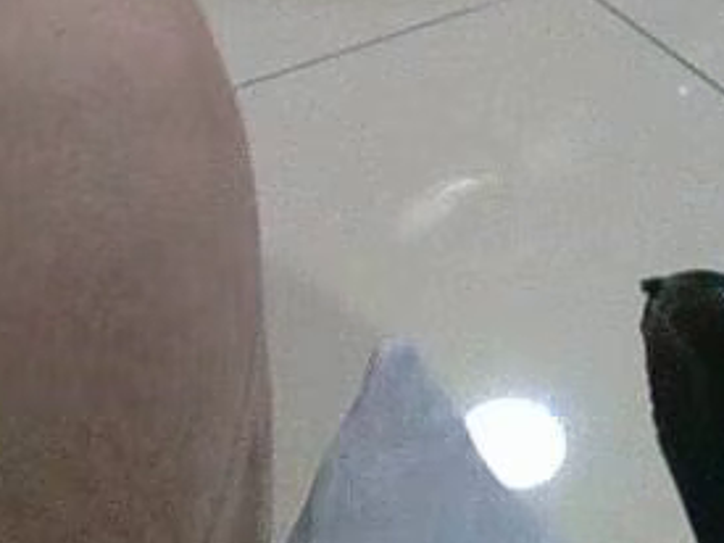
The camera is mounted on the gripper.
Please compute the straight-line distance between the spot at (459, 212) and the spot at (248, 301). Report lengths in m. It's about 0.520 m.
Please compute the straight-line distance between the spot at (59, 257) and the spot at (472, 77). Report lengths in m. It's about 0.702 m.
Please compute the straight-line distance between the spot at (677, 61) and the spot at (340, 122). Report lengths in m. It's about 0.302 m.
I want the depth gap: how far behind the spot at (248, 301) is the spot at (472, 77) in m? By about 0.611 m.
Range to the spot at (677, 61) in m? That's 0.968 m.
What's nearer the camera in this picture, the spot at (59, 257) or the spot at (459, 212)? The closer one is the spot at (59, 257).
